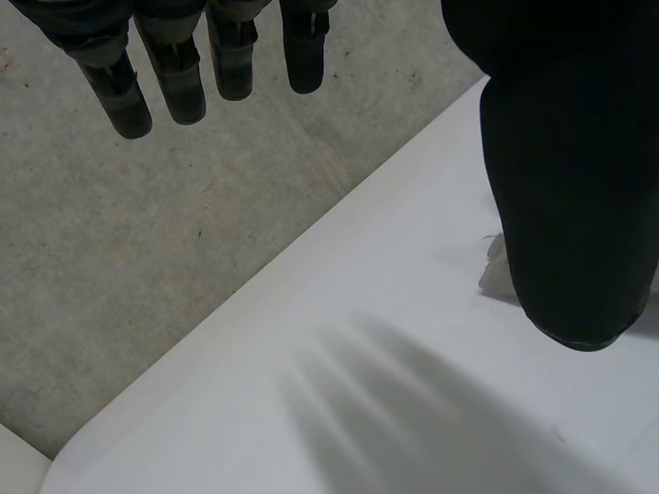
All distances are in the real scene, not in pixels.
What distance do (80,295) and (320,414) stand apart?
44.4cm

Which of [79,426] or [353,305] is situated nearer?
[353,305]

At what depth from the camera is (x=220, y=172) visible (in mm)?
622

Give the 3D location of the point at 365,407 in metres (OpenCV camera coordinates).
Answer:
(0.022, 0.100, 0.266)

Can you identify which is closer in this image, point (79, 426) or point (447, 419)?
point (447, 419)

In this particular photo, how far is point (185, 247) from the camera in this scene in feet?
2.027

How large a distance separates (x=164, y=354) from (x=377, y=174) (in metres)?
0.417

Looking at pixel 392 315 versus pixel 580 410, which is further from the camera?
pixel 392 315

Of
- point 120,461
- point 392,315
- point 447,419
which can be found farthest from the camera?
point 120,461

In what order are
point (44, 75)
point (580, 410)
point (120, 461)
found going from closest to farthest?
1. point (580, 410)
2. point (120, 461)
3. point (44, 75)

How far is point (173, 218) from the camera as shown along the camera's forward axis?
607 mm

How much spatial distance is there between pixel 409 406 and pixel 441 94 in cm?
61.6

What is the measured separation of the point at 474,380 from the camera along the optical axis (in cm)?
23.0

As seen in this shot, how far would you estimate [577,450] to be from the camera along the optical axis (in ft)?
0.558

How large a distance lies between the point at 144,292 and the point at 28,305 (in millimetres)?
146

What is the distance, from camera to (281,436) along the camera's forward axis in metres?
0.297

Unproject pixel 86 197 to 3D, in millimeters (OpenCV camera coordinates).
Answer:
(-324, -66, 567)

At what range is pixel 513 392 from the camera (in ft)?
0.689

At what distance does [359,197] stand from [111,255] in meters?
0.356

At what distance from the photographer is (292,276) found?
1.763ft

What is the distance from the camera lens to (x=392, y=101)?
0.702m

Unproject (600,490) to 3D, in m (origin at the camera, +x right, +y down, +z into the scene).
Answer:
(0.098, 0.088, 0.155)

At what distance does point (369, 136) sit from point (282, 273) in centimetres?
27.5
